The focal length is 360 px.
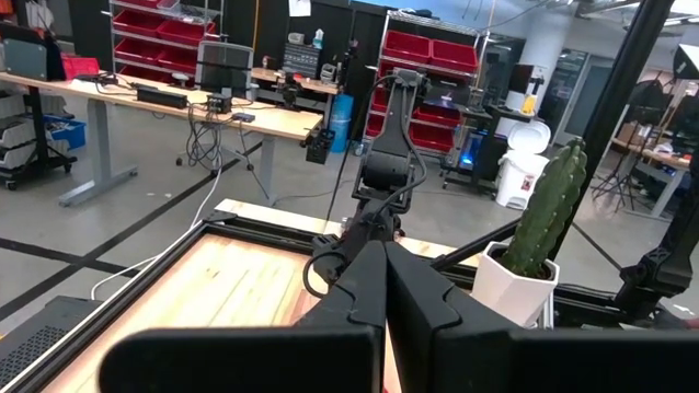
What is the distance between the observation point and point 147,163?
3.252 m

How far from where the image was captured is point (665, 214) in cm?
447.2

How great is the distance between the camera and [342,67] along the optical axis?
4.563 meters

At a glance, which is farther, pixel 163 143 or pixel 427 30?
pixel 427 30

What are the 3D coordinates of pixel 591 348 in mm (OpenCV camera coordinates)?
(24, 15, 35)

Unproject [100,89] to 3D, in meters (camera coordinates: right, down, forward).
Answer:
(-1.508, -0.649, 2.139)

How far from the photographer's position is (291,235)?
83.6 centimetres

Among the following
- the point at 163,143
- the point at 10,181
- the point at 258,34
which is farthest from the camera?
the point at 258,34

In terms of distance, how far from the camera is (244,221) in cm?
84.7

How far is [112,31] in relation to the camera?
4.610 metres

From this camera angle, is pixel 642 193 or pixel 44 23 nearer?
pixel 44 23

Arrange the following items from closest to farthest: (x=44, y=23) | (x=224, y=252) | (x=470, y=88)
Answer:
(x=224, y=252), (x=44, y=23), (x=470, y=88)

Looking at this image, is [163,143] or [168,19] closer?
[163,143]

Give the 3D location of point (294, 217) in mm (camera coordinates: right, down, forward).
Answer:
(-145, 55, 932)

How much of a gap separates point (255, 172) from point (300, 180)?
1.436ft

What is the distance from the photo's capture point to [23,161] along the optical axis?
245.9 cm

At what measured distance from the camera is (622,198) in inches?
185.11

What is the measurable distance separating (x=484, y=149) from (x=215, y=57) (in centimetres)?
287.3

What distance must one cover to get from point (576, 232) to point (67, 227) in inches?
167.88

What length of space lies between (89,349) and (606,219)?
4.870 meters

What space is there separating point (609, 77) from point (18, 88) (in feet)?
10.470

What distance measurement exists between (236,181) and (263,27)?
2.645 metres

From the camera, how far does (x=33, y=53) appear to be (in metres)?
2.031
